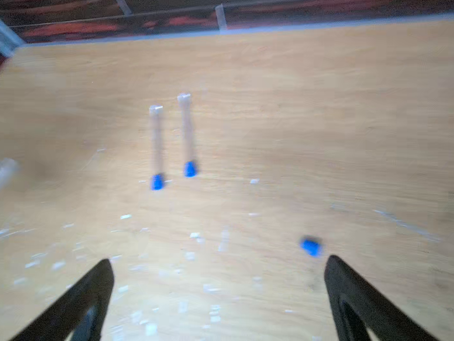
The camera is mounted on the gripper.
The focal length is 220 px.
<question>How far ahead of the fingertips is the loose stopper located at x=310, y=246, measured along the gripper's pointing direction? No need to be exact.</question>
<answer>5 in</answer>
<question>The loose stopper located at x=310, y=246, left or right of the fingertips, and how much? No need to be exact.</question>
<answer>5 in to the right</answer>
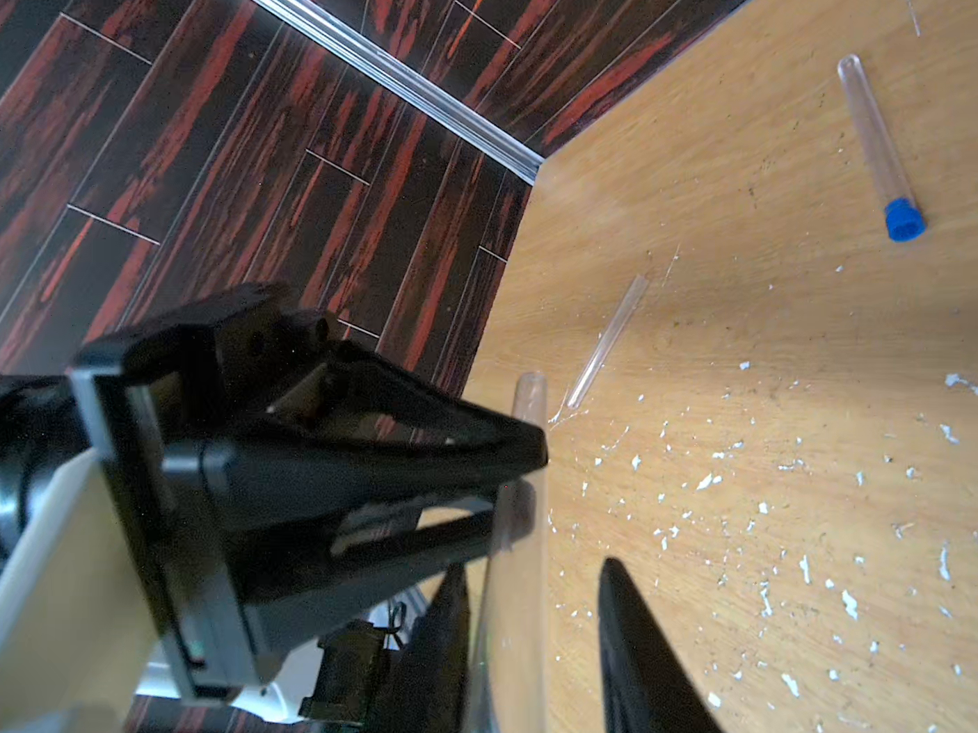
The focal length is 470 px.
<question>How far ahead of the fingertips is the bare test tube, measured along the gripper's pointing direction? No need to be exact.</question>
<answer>15 in</answer>
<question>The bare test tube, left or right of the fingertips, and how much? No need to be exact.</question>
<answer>3 in to the right</answer>
